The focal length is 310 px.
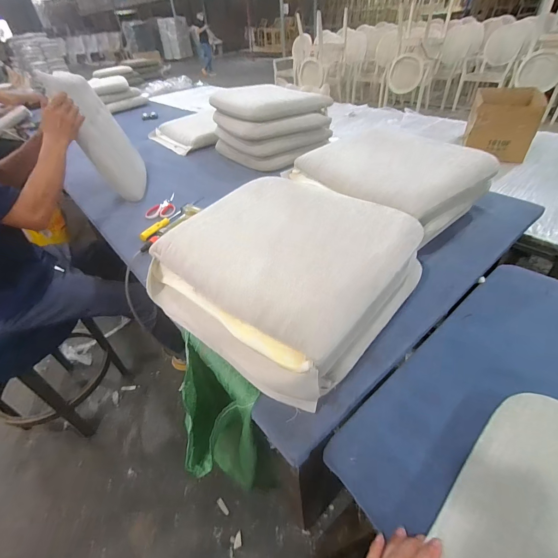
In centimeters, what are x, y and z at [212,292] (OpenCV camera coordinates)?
(-11.6, 2.4, 53.2)

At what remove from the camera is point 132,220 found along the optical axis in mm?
1048

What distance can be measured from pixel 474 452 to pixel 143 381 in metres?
1.349

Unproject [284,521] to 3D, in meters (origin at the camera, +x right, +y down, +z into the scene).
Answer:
(0.017, 0.793, 1.001)

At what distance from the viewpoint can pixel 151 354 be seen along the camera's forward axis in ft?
4.982

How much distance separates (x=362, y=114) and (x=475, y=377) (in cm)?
219.2

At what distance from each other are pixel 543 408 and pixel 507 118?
148.9 cm

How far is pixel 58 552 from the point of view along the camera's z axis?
3.200 feet

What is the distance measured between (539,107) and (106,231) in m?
1.947

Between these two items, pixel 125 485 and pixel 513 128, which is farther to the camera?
pixel 513 128

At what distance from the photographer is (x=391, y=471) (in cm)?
46.3

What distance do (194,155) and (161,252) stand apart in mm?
983

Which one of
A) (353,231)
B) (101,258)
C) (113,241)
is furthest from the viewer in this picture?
(101,258)

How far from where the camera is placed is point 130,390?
1392 mm

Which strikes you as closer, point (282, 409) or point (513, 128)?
point (282, 409)

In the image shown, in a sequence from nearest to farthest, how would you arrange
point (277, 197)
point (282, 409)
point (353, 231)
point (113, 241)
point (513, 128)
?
1. point (282, 409)
2. point (353, 231)
3. point (277, 197)
4. point (113, 241)
5. point (513, 128)

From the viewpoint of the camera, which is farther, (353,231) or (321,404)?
(353,231)

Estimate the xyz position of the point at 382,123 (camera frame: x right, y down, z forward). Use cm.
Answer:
(68.3, -102.4, 201.9)

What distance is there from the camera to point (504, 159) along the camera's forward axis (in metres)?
1.466

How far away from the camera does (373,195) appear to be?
0.745 meters

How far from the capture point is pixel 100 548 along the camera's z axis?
97.9 centimetres

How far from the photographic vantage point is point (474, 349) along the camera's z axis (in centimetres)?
65.2

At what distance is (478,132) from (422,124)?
2.126 feet
